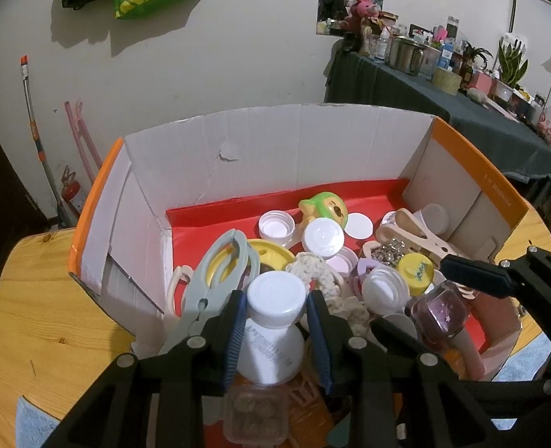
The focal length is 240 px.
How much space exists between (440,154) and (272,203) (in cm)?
17.5

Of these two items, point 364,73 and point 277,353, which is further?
point 364,73

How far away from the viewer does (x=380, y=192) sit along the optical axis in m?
0.25

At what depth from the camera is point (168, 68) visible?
764 millimetres

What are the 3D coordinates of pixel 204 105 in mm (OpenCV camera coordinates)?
(-306, -518, 935)

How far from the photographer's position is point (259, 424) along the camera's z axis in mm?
94

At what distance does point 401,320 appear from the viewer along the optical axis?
0.406 ft

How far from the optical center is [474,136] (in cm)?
42.9

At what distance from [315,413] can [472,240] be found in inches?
7.57

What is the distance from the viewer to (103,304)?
3.69 inches

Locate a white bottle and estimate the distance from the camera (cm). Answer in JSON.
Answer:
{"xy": [271, 341], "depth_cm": 11.1}

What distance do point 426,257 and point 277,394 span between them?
0.14m

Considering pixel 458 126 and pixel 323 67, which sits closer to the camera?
pixel 458 126

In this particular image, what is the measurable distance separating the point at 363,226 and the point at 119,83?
107.6 centimetres

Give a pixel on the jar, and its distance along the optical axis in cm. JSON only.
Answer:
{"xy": [385, 288], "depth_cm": 13.8}

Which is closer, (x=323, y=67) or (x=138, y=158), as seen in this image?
(x=138, y=158)

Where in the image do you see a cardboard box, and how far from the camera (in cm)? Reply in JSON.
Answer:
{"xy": [275, 158], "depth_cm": 19.4}

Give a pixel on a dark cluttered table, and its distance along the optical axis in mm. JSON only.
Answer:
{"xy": [454, 107], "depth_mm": 441}

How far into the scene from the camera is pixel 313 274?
0.463 ft

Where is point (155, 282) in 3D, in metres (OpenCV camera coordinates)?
(-0.093, 0.044, 0.168)

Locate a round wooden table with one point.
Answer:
(30, 317)

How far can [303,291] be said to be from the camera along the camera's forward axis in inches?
4.63
